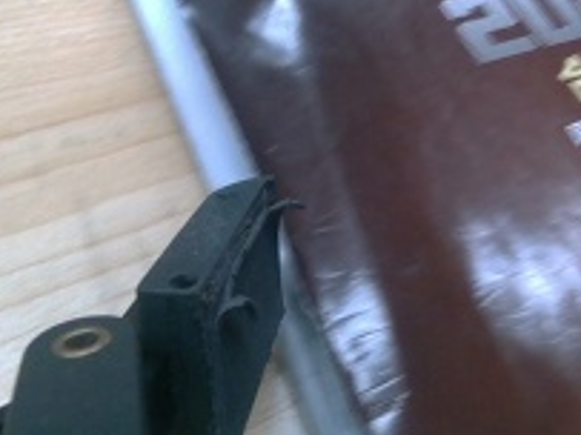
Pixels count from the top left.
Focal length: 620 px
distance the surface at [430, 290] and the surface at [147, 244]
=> It's about 2.3 inches.
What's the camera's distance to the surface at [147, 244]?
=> Maybe 5.2 inches.
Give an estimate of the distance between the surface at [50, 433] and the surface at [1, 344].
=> Somewhere around 2.9 inches.
